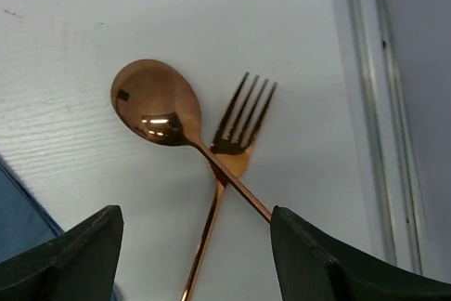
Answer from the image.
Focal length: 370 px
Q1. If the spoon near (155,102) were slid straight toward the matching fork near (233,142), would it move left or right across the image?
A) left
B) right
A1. B)

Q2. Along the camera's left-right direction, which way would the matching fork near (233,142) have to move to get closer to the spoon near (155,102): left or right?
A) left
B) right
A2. A)

